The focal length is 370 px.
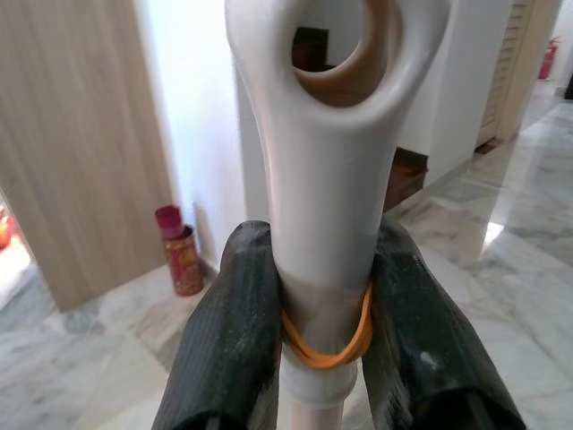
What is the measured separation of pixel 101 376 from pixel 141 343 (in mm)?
131

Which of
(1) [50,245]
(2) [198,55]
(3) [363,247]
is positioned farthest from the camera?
(1) [50,245]

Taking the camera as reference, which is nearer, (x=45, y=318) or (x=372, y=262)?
(x=372, y=262)

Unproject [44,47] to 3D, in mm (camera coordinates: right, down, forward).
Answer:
(-608, -413, 904)

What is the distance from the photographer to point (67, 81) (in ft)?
3.15

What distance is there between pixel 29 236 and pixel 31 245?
0.03 m

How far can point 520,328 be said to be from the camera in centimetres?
110.5

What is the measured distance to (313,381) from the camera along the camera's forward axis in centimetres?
9.0

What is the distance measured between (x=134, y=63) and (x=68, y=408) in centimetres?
93.6

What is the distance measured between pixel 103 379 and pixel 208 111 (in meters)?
0.77

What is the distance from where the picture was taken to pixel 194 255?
1198 mm

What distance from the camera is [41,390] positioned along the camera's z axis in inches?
37.92

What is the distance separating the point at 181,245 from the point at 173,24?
0.62 metres

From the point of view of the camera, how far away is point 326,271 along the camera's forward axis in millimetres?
68

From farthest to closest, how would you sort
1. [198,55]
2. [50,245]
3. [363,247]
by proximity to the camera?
1. [50,245]
2. [198,55]
3. [363,247]

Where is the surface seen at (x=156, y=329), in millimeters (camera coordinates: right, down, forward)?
(-414, 358, 1130)

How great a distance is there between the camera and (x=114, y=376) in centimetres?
99.1

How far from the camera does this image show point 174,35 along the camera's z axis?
907mm

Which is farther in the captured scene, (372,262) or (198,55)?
(198,55)

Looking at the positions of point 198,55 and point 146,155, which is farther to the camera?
point 146,155

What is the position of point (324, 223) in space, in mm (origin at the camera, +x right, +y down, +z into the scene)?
(6, 2, 63)

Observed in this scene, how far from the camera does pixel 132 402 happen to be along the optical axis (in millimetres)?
928

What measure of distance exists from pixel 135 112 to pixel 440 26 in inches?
46.24
